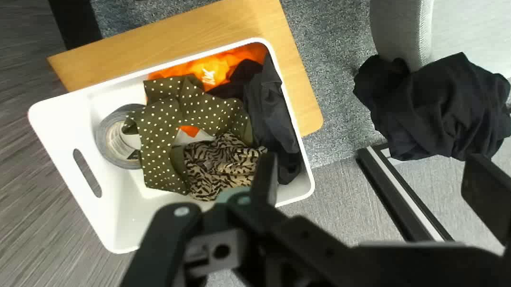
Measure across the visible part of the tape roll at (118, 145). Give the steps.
Real size: about 10.9 cm
Opposite edges: (117, 165), (120, 107)
Size in pixels = sqrt((120 - 117)^2 + (165 - 107)^2) = 58 px
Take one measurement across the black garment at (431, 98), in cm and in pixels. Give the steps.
Real size: about 14.8 cm
Opposite edges: (431, 62), (433, 154)
Size in pixels = sqrt((433 - 431)^2 + (154 - 62)^2) = 92 px
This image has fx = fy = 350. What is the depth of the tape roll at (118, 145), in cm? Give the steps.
Distance = focal length * real size / size in pixels = 350 * 10.9 / 58 = 65.8 cm
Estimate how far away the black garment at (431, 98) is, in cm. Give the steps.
Distance = focal length * real size / size in pixels = 350 * 14.8 / 92 = 56.3 cm
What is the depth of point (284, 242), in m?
0.087
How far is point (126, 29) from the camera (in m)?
1.249
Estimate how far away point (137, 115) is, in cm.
58.4
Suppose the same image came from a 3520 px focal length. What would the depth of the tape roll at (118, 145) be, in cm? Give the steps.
Distance = focal length * real size / size in pixels = 3520 * 10.9 / 58 = 661.5 cm
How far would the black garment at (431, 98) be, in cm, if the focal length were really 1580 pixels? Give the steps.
Distance = focal length * real size / size in pixels = 1580 * 14.8 / 92 = 254.2 cm
